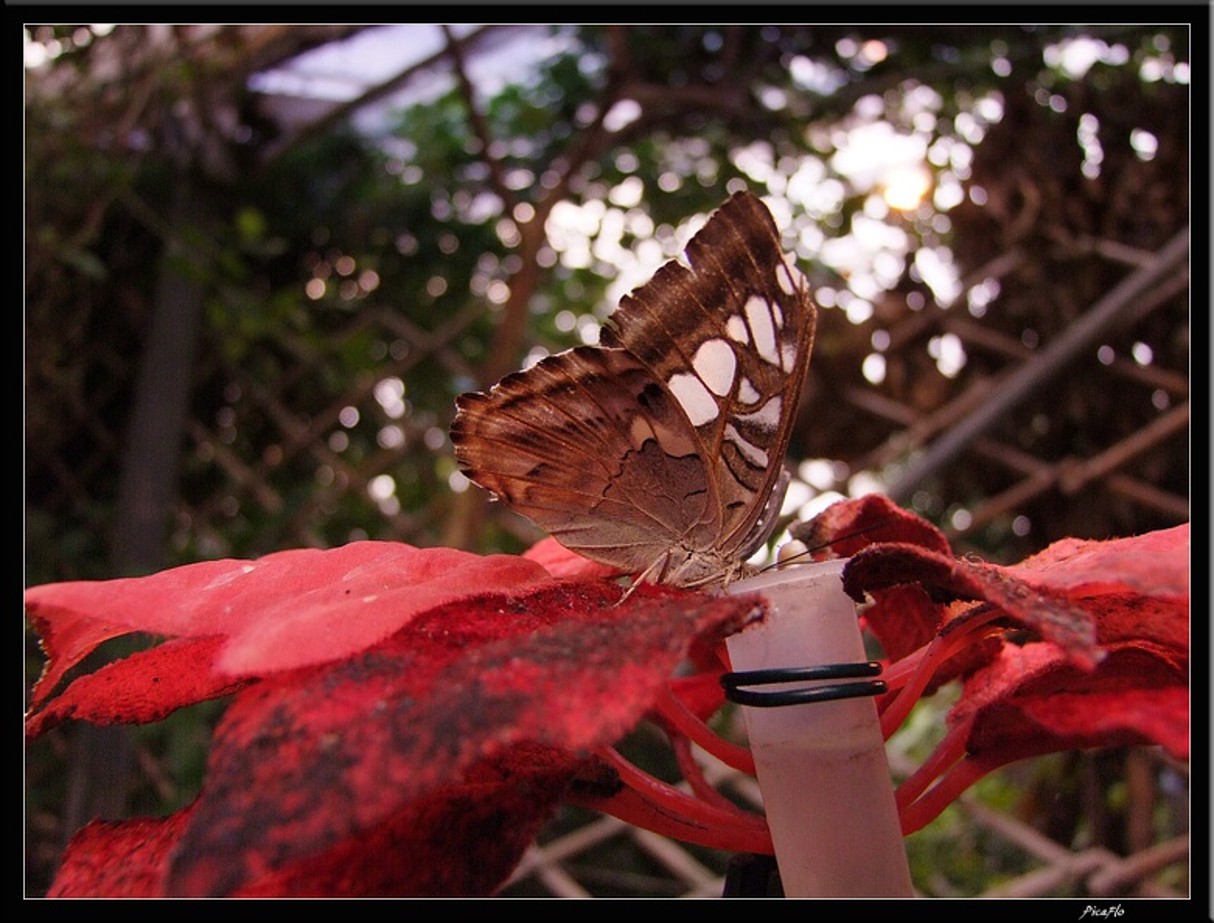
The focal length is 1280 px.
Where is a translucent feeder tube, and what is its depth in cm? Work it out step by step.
Position in the image: (819, 745)
Opposite edges: (785, 571), (851, 894)
Size in pixels = sqrt((851 - 785)^2 + (894 - 571)^2) = 330 px
Actual size: about 4.0 cm
Distance from the camera = focal length * actual size / size in pixels = 1280 * 4.0 / 330 = 15.5 cm
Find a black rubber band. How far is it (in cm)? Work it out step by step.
Position in the image: (802, 676)
Opposite edges: (725, 690), (883, 681)
Size in pixels = sqrt((883 - 725)^2 + (690 - 681)^2) = 158 px
Actual size: about 1.9 cm
Distance from the camera = focal length * actual size / size in pixels = 1280 * 1.9 / 158 = 15.4 cm
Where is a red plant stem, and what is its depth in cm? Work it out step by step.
Position in the image: (680, 811)
Opposite edges: (596, 752), (770, 846)
Size in pixels = sqrt((770 - 596)^2 + (846 - 752)^2) = 198 px
Actual size: about 2.5 cm
Distance from the camera = focal length * actual size / size in pixels = 1280 * 2.5 / 198 = 16.2 cm
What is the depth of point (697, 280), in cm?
18.7
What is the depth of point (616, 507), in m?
0.21
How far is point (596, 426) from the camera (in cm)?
19.9
